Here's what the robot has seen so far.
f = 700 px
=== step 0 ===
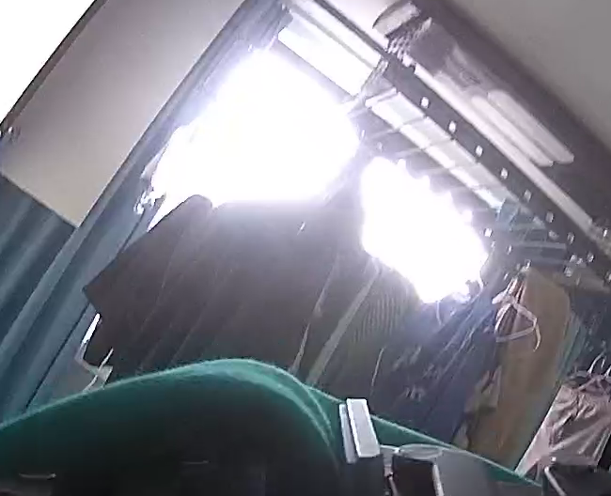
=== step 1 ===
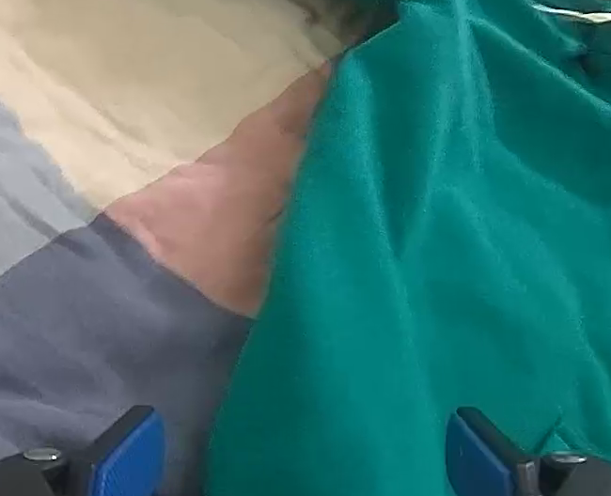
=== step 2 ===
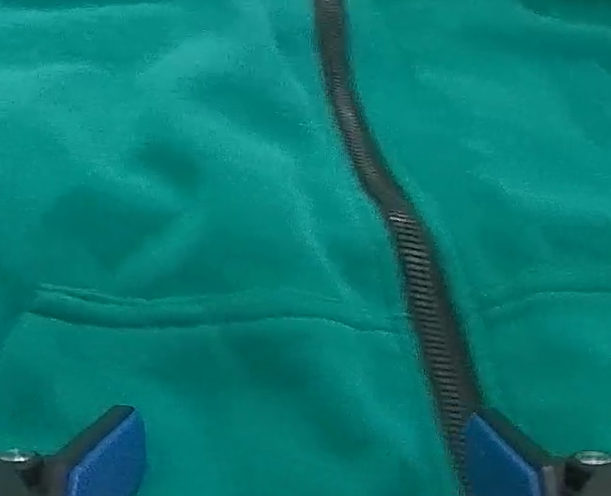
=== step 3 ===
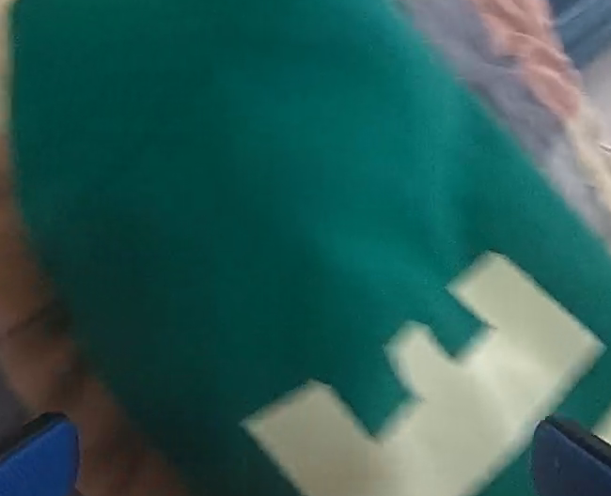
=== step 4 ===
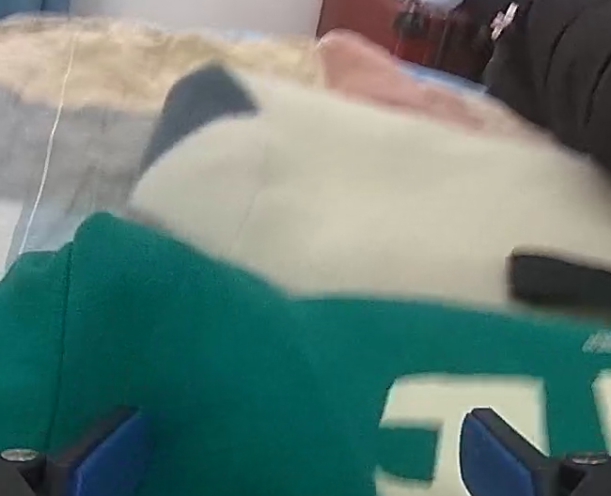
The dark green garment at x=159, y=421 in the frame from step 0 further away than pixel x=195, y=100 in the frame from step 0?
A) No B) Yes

A) No

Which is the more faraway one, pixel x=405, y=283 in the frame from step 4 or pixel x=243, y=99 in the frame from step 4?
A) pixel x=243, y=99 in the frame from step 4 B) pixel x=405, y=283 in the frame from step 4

A) pixel x=243, y=99 in the frame from step 4

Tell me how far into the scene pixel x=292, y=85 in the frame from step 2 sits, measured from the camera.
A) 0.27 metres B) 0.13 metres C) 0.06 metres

A) 0.27 metres

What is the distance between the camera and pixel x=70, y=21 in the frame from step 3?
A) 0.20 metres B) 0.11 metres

A) 0.20 metres

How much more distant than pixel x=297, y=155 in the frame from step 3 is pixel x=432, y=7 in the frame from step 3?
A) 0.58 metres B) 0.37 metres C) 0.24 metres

B) 0.37 metres

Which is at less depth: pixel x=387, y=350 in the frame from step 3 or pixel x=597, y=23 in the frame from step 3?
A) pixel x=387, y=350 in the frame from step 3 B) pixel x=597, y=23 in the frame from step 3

A) pixel x=387, y=350 in the frame from step 3

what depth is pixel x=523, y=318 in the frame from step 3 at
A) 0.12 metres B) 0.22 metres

B) 0.22 metres

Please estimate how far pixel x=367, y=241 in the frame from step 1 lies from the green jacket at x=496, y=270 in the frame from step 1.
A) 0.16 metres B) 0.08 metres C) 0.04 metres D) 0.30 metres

B) 0.08 metres

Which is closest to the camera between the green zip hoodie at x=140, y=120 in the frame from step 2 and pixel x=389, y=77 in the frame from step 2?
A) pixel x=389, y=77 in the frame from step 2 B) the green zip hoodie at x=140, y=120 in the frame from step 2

B) the green zip hoodie at x=140, y=120 in the frame from step 2

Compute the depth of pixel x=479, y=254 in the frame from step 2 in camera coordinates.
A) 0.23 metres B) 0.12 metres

A) 0.23 metres

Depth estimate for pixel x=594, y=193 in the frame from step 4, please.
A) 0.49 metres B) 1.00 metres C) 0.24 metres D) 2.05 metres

A) 0.49 metres

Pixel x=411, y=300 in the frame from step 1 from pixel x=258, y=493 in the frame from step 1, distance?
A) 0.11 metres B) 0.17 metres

A) 0.11 metres

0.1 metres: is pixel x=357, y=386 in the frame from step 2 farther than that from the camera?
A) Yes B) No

A) Yes

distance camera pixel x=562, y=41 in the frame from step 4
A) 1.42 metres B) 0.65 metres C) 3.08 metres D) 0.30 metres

B) 0.65 metres

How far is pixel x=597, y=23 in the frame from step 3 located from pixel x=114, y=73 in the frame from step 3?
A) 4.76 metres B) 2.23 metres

B) 2.23 metres

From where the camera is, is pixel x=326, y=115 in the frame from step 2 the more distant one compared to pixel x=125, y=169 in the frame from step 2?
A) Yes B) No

A) Yes

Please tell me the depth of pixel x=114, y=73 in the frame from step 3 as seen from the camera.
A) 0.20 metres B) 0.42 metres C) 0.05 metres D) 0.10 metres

A) 0.20 metres

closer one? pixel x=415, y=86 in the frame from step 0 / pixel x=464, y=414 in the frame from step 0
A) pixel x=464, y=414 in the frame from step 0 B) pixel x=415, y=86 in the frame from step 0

A) pixel x=464, y=414 in the frame from step 0

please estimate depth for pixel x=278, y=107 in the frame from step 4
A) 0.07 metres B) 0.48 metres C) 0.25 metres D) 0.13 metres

B) 0.48 metres

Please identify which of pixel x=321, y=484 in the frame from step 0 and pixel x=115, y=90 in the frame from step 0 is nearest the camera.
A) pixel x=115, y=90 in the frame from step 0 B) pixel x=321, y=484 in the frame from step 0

B) pixel x=321, y=484 in the frame from step 0

